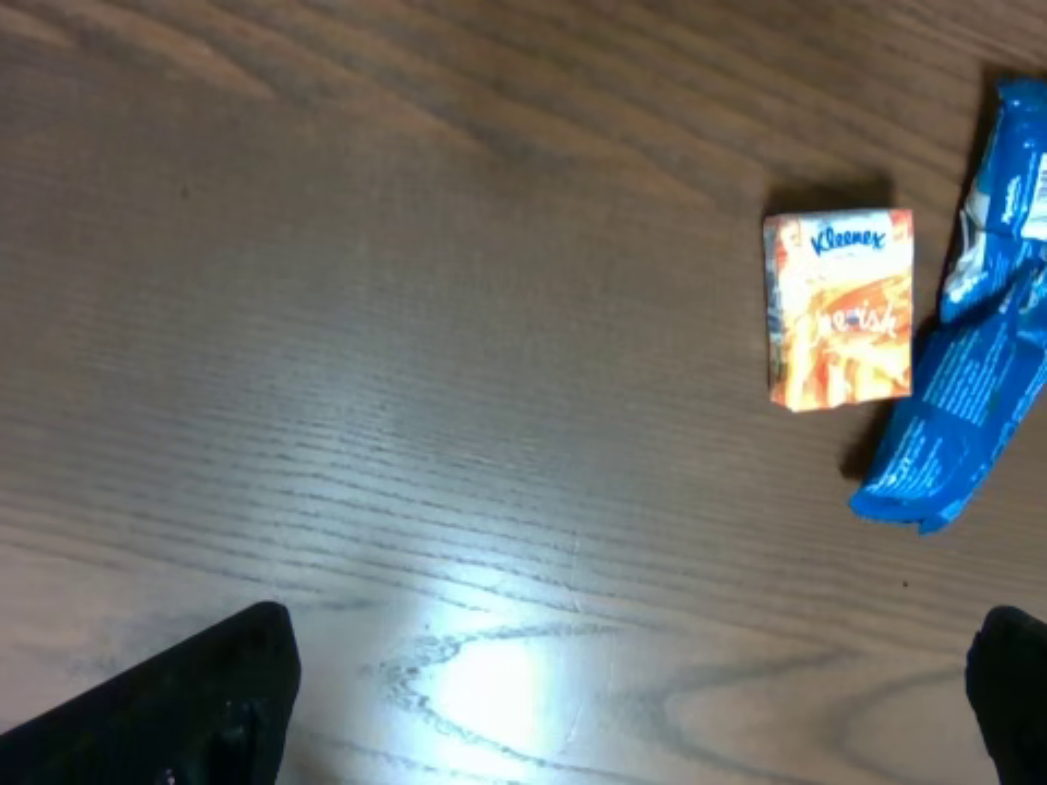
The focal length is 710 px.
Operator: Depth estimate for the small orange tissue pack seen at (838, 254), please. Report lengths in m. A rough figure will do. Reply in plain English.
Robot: The camera is separated from the small orange tissue pack seen at (838, 254) by 0.26 m.
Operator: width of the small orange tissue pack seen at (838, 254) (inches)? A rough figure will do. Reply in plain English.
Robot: Side to side, the width of the small orange tissue pack seen at (838, 254) is about 2 in.
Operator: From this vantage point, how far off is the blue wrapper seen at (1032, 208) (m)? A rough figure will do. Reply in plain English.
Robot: The distance from the camera to the blue wrapper seen at (1032, 208) is 0.27 m.
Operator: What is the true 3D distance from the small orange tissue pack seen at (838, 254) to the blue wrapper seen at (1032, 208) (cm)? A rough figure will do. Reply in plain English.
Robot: distance from the small orange tissue pack seen at (838, 254) to the blue wrapper seen at (1032, 208) is roughly 8 cm
